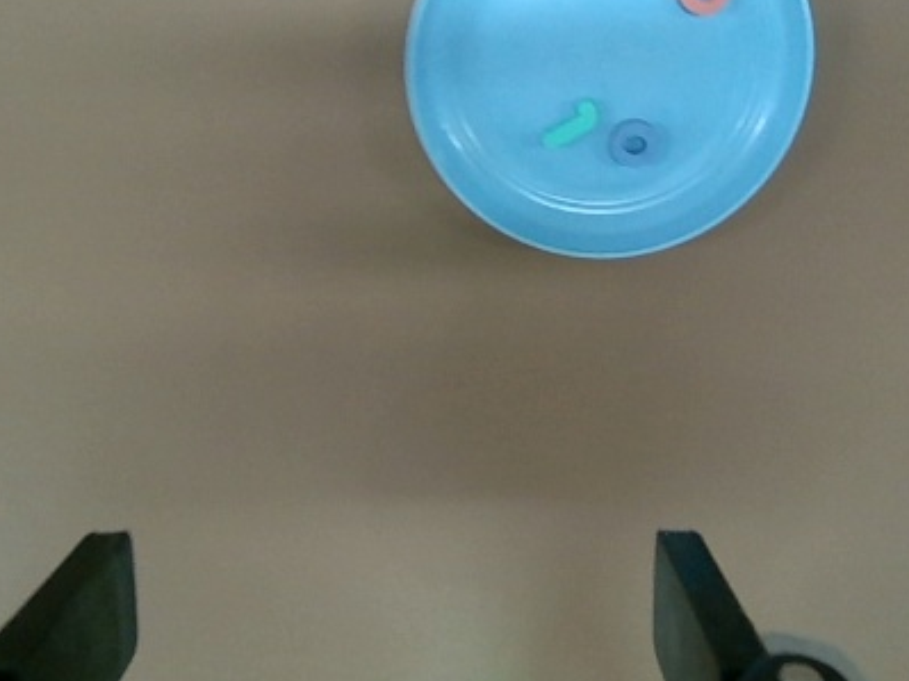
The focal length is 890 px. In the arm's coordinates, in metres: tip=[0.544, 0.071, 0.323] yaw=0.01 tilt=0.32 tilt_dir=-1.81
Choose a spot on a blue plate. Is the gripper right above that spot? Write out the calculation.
Blue plate: pixel (611, 48)
Spot straight below the gripper: (482, 94)
Gap right in the picture ≈ 0.066 m
Gap up in the picture ≈ 0.023 m
Picture right, in the arm's axes = (cos(yaw), sin(yaw)) = (cos(0.01), sin(0.01)) = (1.000, 0.010)
Picture up, in the arm's axes = (-sin(yaw), cos(yaw)) = (-0.010, 1.000)
Move = gap right × picture right + gap up × picture up = 0.066 × (1.000, 0.010) + 0.023 × (-0.010, 1.000) = (0.066, 0.024) m
Target = tip + move = (0.544, 0.071) + (0.066, 0.024) = (0.610, 0.095) m
Length of the move = √(0.066² + 0.024²) = 0.070 m
Lined up (within 0.02 m)? 0.070 ≥ 0.02, so no
